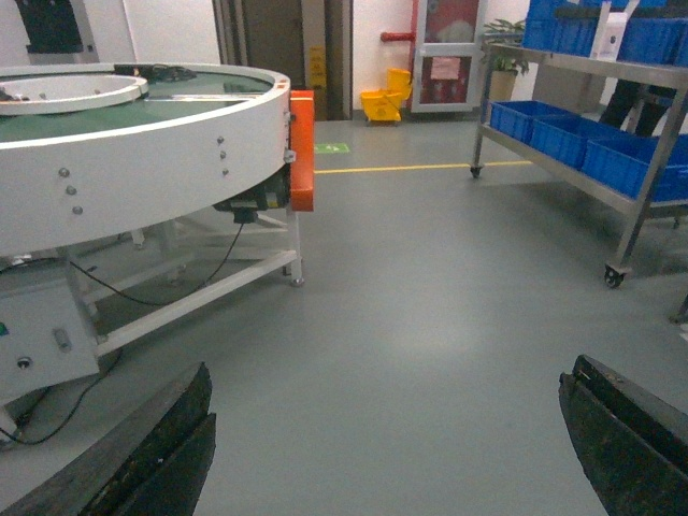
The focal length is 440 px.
Q: Estimate depth: the shelf seen at (643, 209). [metres] Roughly is fine. Answer in a sentence.
A: From the look of it, the shelf seen at (643, 209) is 1.8 m from the camera.
Q: Compare the spot at (557, 26) with the spot at (268, 82): which one is closer to the camera? Answer in a sentence.
A: Of the spot at (268, 82) and the spot at (557, 26), the one nearer the lens is the spot at (268, 82).
Q: From where this photo was taken, how far away is the spot at (646, 205), in metres? Roughly is fine. Answer in a sentence.
A: The range from the camera to the spot at (646, 205) is 1.8 m.
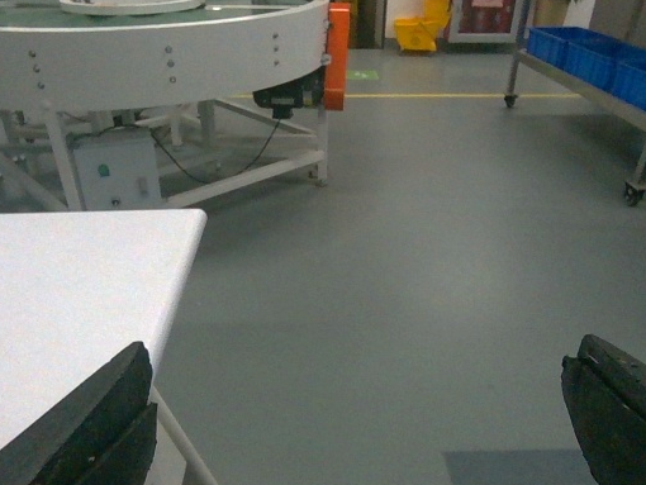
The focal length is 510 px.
Q: Estimate depth: the white tabletop seen at (28, 310). [metres] Roughly is fine. Answer in a sentence.
A: From the look of it, the white tabletop seen at (28, 310) is 0.5 m from the camera.
Q: Compare the spot at (327, 74) with the spot at (597, 353): which one is closer to the camera? Answer in a sentence.
A: Of the spot at (597, 353) and the spot at (327, 74), the one nearer the lens is the spot at (597, 353).
Q: From where this photo was taken, how far away is the spot at (139, 277), in metres? Roughly is fine. Answer in a sentence.
A: The range from the camera to the spot at (139, 277) is 0.6 m.
